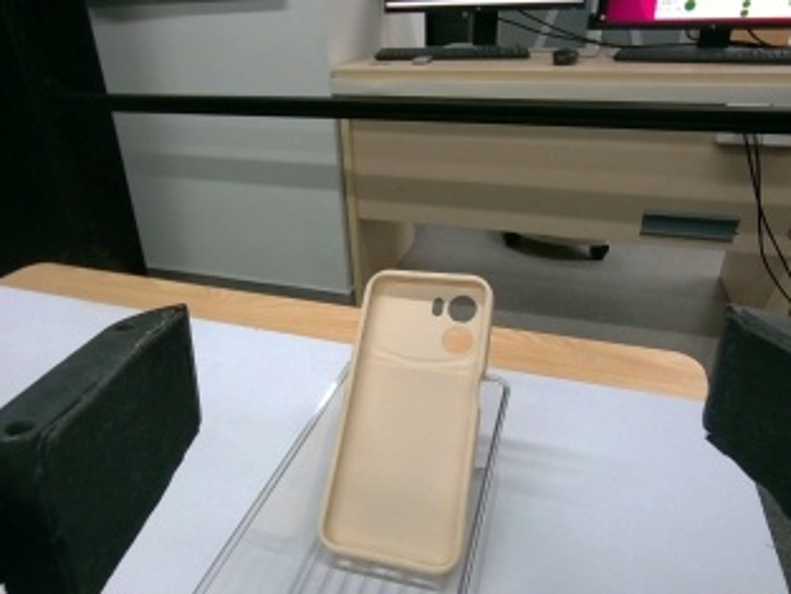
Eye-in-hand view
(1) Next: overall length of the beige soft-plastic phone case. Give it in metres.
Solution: 0.167 metres.
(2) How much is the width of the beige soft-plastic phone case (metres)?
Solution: 0.077 metres.
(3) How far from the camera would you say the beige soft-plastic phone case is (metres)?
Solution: 0.299 metres.
